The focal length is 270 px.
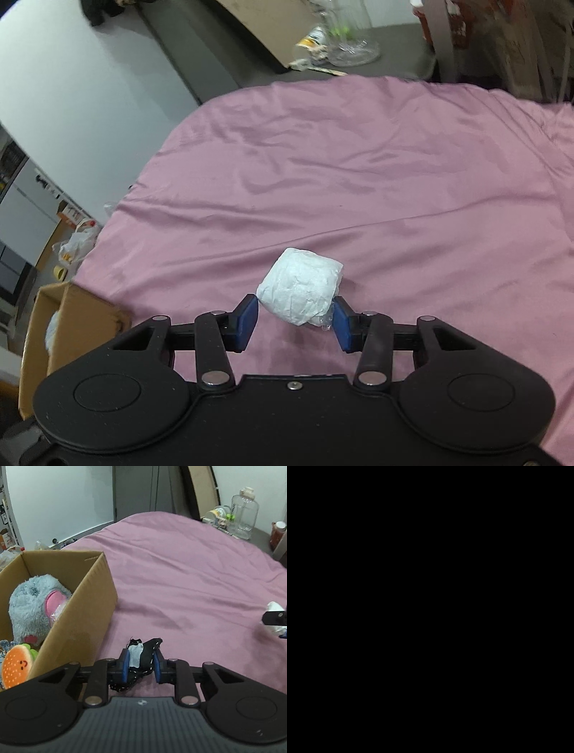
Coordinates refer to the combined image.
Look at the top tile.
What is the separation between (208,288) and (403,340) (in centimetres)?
19.9

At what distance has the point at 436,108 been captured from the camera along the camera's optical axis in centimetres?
24.8

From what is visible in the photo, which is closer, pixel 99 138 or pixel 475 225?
pixel 475 225

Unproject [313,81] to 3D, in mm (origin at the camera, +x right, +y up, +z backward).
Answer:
(31, 261, -396)

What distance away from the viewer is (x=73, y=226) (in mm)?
1391

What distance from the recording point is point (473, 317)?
0.477ft

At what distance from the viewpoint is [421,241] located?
7.45 inches

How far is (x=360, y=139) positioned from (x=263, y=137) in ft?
0.459

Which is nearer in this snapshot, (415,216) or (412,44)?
(415,216)

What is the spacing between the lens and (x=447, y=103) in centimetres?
24.4

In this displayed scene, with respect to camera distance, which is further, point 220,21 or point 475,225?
point 220,21

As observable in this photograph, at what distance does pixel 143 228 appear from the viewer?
35.9 cm

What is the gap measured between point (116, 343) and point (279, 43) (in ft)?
2.389

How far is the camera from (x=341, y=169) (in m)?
0.268

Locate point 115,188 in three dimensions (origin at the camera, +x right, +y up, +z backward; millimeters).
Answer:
(-967, 259, -1185)

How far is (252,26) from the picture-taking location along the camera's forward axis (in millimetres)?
508

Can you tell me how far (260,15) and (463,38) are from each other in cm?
50.9

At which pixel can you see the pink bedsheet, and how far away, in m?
[359, 179], 0.250 m
